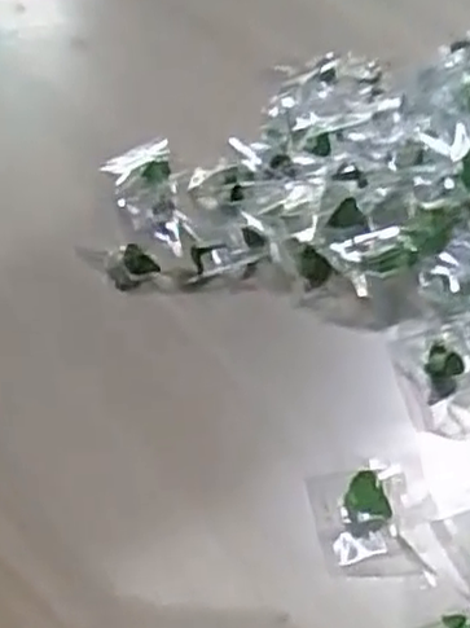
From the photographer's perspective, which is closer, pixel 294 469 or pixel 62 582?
pixel 62 582

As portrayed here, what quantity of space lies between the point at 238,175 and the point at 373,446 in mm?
281

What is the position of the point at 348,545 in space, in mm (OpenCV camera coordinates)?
(57, 117, 438)

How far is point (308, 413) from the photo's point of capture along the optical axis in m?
0.513

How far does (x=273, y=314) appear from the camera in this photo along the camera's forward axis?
59.5 cm

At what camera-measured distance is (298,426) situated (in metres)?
0.502

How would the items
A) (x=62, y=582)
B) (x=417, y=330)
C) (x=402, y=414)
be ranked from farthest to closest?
1. (x=417, y=330)
2. (x=402, y=414)
3. (x=62, y=582)

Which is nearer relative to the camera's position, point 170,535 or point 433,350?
point 170,535

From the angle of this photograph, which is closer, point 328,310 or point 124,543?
point 124,543

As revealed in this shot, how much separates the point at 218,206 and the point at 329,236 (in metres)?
0.097

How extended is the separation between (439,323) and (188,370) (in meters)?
0.179

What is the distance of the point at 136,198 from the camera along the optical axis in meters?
0.669

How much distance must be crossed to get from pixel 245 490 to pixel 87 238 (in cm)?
26.9

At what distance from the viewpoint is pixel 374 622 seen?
1.326ft

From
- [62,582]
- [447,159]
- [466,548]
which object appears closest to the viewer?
[62,582]

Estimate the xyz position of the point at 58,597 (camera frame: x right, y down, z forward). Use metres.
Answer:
(-0.083, 0.133, 0.398)

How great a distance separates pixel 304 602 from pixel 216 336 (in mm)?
199

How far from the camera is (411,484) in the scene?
470 millimetres

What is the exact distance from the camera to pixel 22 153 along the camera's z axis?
78.2 cm

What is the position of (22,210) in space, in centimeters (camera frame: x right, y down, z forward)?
(-17.1, -8.2, 70.3)

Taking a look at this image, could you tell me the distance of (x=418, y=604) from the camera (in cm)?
41.6

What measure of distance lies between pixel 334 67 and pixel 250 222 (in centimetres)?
28.5

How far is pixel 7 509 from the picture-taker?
0.433 metres
